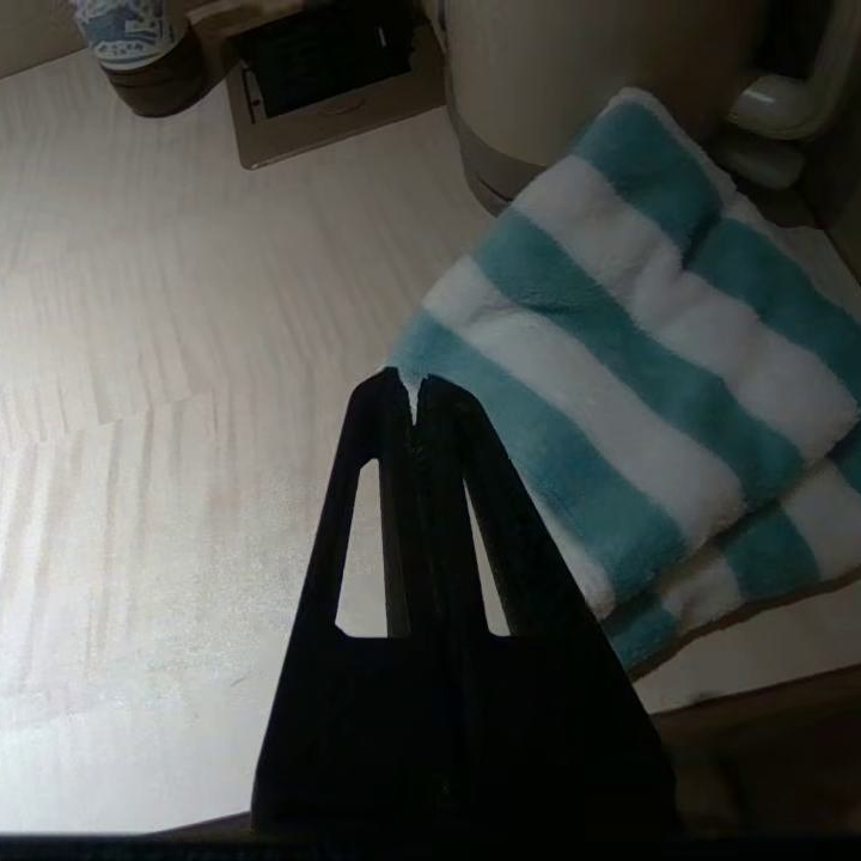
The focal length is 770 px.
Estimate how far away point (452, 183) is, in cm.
43.0
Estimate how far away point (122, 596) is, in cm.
36.3
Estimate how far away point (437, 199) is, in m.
0.427
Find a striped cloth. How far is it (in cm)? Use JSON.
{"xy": [671, 374], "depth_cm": 29.1}
